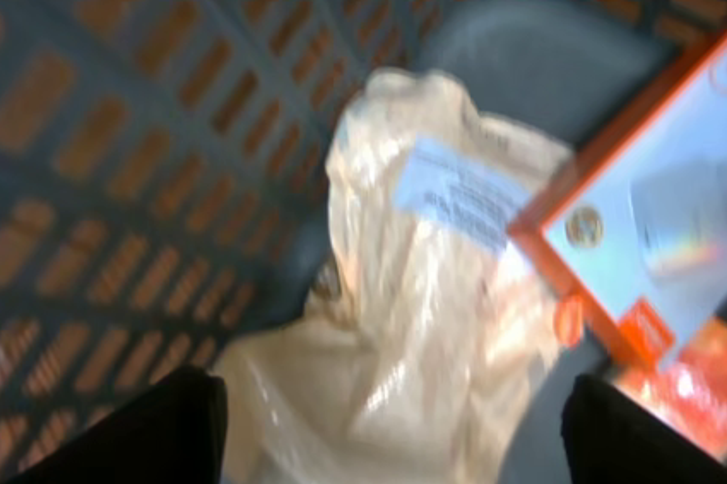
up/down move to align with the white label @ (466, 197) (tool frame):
Down: 3.2 centimeters.
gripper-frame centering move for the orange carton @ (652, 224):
Right: 10.3 centimeters / down: 3.2 centimeters.
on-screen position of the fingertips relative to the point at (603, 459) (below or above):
Above.
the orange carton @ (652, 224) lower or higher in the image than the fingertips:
Higher.
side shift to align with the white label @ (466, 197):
Right: 3.3 centimeters.
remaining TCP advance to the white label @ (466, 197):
14.6 centimeters.
